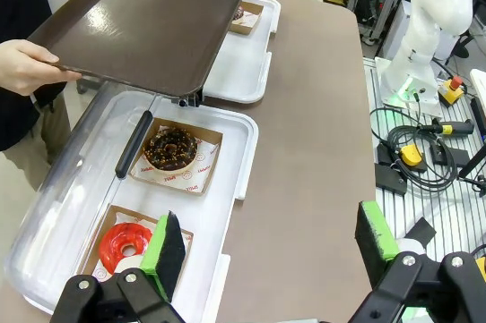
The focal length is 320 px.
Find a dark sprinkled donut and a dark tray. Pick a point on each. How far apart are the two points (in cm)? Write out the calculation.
Dark sprinkled donut: pixel (171, 149), depth ≈ 56.3 cm
Dark tray: pixel (145, 27), depth ≈ 51.2 cm
Gap across the image ≈ 21.1 cm
Depth gap = 56.3 − 51.2 = 5.1 cm
Straight-line distance = √(gap across the image² + depth gap²) = √(21.1² + 5.1²) = 21.7 cm
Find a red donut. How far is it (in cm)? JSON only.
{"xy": [121, 235], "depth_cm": 44.0}
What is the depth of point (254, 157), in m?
0.61
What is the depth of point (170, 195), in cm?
52.9
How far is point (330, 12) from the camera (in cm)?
99.6
